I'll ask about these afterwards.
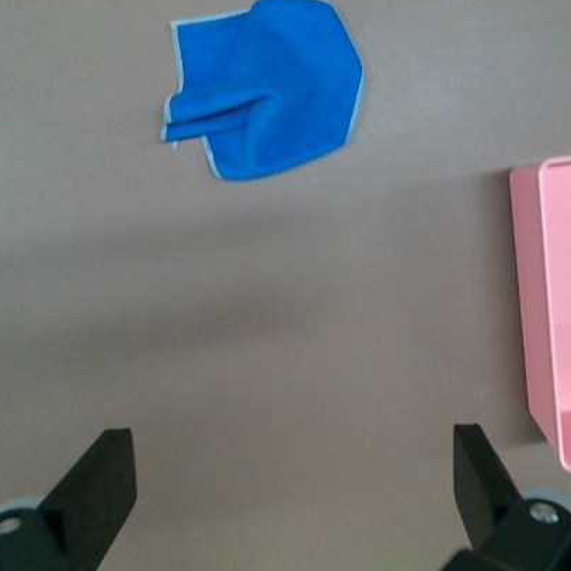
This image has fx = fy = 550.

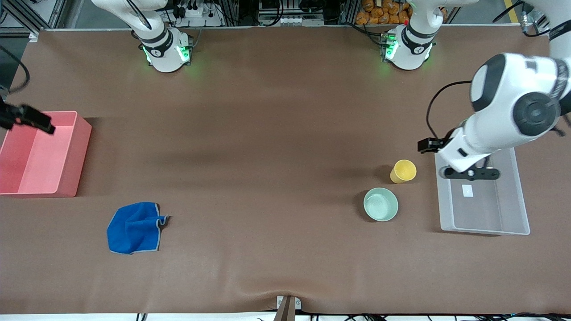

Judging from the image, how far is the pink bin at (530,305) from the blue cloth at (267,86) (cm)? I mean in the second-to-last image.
36.6
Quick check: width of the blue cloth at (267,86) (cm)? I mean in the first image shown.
21.1
